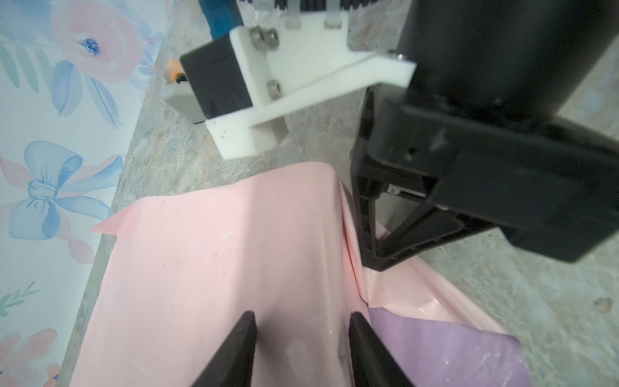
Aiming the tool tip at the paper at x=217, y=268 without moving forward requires 5 centimetres left and 0 centimetres up.
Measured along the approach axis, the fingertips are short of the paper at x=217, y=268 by 3 centimetres.
